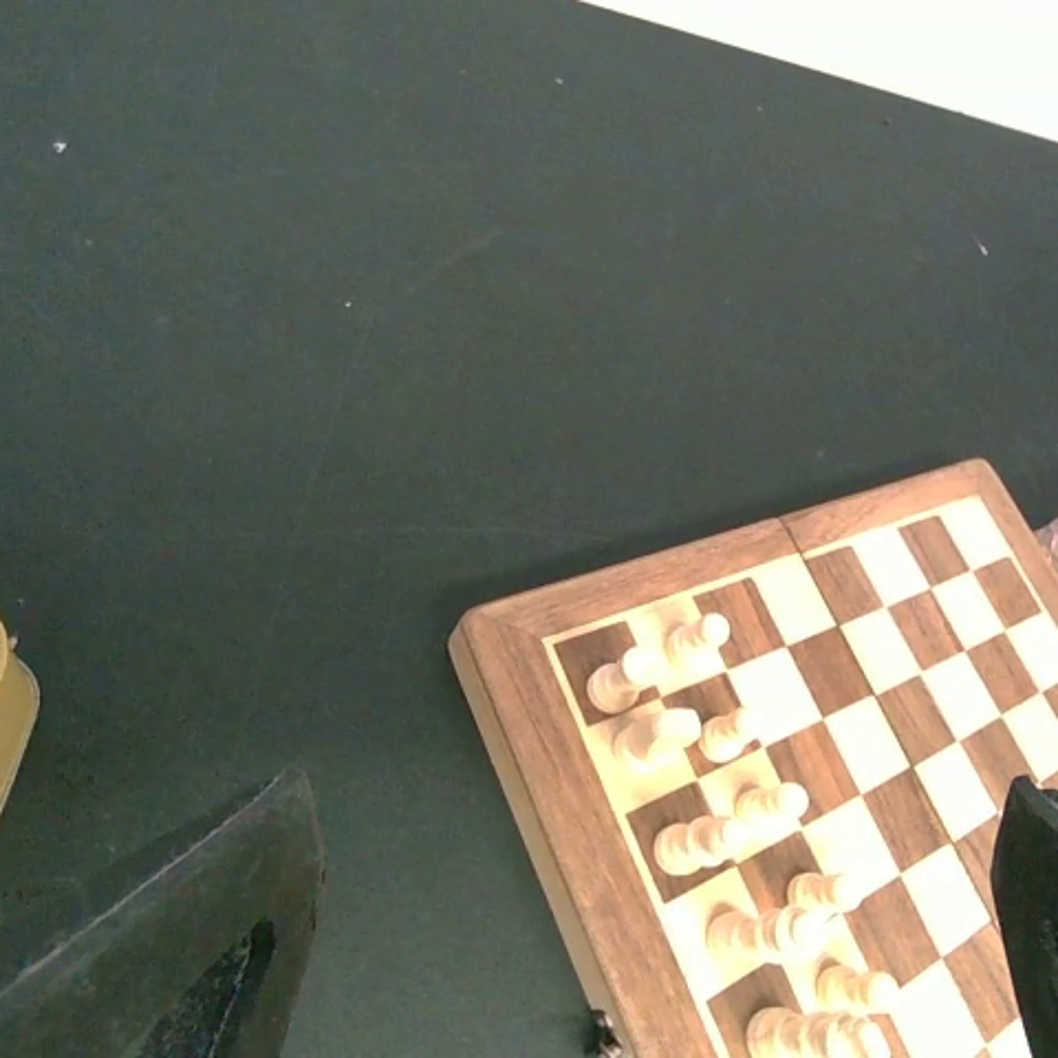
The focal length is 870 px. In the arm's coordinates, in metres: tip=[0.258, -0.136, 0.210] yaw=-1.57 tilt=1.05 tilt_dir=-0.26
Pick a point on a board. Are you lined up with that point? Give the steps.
Board: at (913, 662)
Going straight down, the gripper lands at: (382, 964)
Error right in the picture ~ 0.191 m
Error up in the picture ~ 0.120 m
Picture right, in the arm's axes = (cos(yaw), sin(yaw)) = (cos(-1.57), sin(-1.57)) = (0.001, -1.000)
Picture up, in the arm's axes = (-sin(yaw), cos(yaw)) = (1.000, 0.001)
Move = error right * picture right + error up * picture up = 0.191 * (0.001, -1.000) + 0.120 * (1.000, 0.001) = (0.120, -0.191) m
New position = tip + move = (0.258, -0.136) + (0.120, -0.191) = (0.378, -0.327) m
Distance to move = sqrt(0.120**2 + (-0.191)**2) = 0.226 m
Lined up (within 0.02 m)? 0.226 >= 0.02, so no
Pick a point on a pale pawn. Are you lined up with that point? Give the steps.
Pale pawn: at (655, 737)
Going straight down, the gripper lands at: (382, 964)
Error right in the picture ~ 0.070 m
Error up in the picture ~ 0.067 m
Picture right, in the arm's axes = (cos(yaw), sin(yaw)) = (cos(-1.57), sin(-1.57)) = (0.001, -1.000)
Picture up, in the arm's axes = (-sin(yaw), cos(yaw)) = (1.000, 0.001)
Move = error right * picture right + error up * picture up = 0.070 * (0.001, -1.000) + 0.067 * (1.000, 0.001) = (0.067, -0.070) m
New position = tip + move = (0.258, -0.136) + (0.067, -0.070) = (0.325, -0.206) m
Distance to move = sqrt(0.067**2 + (-0.070)**2) = 0.097 m
Lined up (within 0.02 m)? 0.097 >= 0.02, so no
